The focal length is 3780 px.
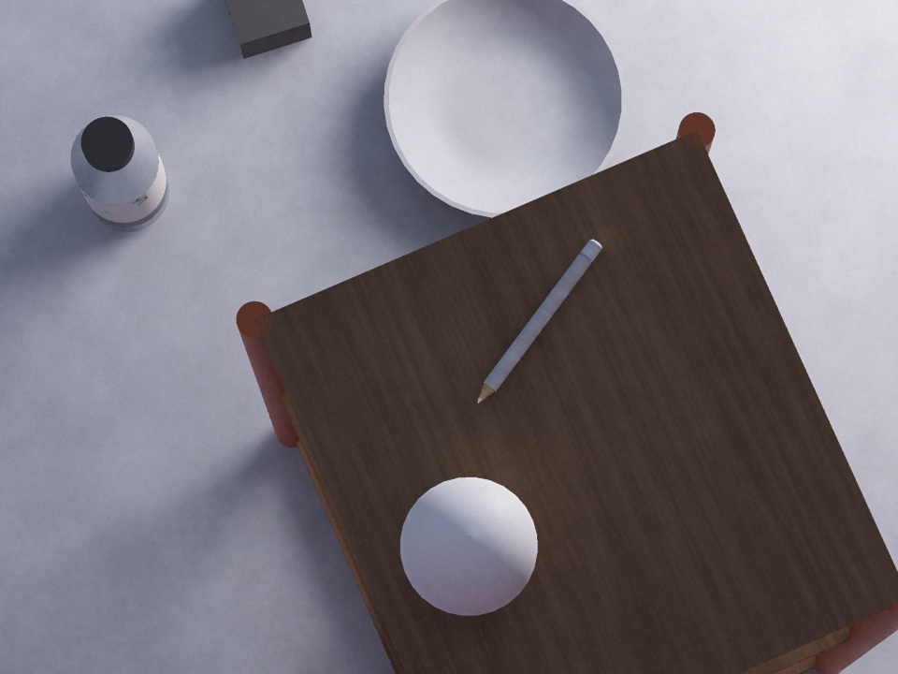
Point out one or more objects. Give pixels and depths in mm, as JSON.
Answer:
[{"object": "bowl", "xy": [503, 100], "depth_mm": 2322}, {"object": "ball", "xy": [469, 546], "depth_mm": 1797}]

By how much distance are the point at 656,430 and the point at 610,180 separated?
0.420ft

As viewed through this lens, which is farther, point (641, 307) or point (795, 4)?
point (795, 4)

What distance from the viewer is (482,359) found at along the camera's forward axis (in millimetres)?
1879

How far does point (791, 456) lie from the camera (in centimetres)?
187.0

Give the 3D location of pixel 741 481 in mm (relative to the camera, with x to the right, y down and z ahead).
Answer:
(144, 71, 1868)

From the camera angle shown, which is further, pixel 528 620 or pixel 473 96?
pixel 473 96

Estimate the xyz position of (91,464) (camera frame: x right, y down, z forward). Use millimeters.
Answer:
(-217, 77, 2291)

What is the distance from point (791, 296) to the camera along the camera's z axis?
2306mm

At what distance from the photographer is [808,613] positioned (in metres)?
1.86

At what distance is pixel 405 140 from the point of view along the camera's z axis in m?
2.30

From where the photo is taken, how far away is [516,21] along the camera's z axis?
2.32 metres

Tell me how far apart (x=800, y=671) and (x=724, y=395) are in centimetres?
42.1

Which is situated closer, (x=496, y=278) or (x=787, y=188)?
(x=496, y=278)

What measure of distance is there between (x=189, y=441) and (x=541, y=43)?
0.33 m

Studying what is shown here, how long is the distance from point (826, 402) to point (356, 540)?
0.52m

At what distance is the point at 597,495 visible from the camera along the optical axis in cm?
186.8

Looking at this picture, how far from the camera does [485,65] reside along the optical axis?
2.33 m
